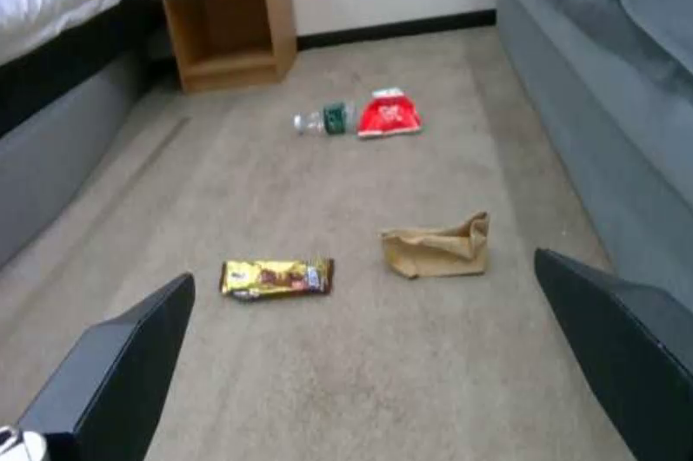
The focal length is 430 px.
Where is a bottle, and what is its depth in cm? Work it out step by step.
Pixel: (336, 118)
Endpoints: (293, 125), (357, 115)
Span in the image = √((357 − 293)² + (125 − 115)²) = 65 px
Real span ≈ 18.0 cm
Depth = focal length × real span ÷ span in the image = 430 × 18.0 ÷ 65 = 119.1 cm
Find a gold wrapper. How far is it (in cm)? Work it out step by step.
Pixel: (246, 279)
Endpoints: (221, 280), (331, 278)
Span in the image = √((331 − 221)² + (280 − 278)²) = 110 px
Real span ≈ 20.2 cm
Depth = focal length × real span ÷ span in the image = 430 × 20.2 ÷ 110 = 79.0 cm
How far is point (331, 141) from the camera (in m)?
1.175
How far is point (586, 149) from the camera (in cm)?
76.0
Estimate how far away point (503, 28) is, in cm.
145.7
